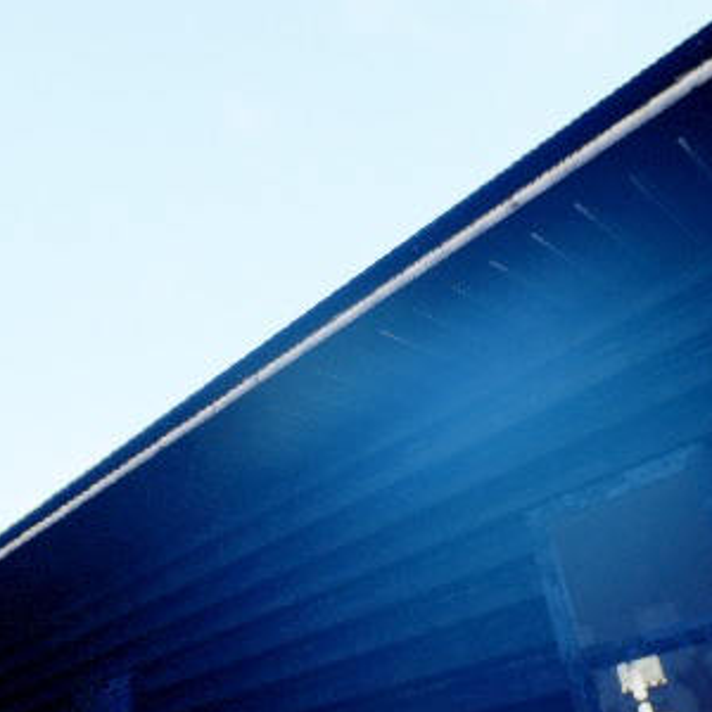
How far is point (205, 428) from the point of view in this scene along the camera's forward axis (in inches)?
174

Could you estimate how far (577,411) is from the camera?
158 inches

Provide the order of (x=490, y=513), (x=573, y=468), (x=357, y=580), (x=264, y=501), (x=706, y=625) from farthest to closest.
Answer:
(x=264, y=501) → (x=357, y=580) → (x=490, y=513) → (x=573, y=468) → (x=706, y=625)

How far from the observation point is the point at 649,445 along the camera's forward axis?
369cm

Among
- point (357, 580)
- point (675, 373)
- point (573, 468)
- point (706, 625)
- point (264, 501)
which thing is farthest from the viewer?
point (264, 501)

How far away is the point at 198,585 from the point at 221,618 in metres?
0.43

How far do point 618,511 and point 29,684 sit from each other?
6.02m

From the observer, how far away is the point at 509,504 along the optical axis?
419cm

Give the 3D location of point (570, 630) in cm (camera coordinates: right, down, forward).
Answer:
(109, 138, 373)

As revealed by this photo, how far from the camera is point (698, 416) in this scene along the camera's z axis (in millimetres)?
3550

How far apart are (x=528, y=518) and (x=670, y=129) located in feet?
7.07

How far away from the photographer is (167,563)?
644 centimetres

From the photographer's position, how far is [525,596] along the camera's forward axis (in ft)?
13.0

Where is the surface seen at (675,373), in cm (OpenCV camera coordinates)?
(159, 9, 369)

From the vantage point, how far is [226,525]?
19.6 feet

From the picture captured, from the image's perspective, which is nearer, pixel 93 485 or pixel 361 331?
pixel 361 331

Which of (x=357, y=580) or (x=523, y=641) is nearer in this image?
(x=523, y=641)

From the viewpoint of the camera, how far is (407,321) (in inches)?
156

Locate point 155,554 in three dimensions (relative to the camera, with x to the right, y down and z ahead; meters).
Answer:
(-1.71, 1.72, 6.61)

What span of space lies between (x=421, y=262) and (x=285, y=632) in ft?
9.99

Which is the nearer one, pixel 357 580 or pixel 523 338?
pixel 523 338

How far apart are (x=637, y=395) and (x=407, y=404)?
1.54 meters

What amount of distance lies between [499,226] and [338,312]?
0.92m
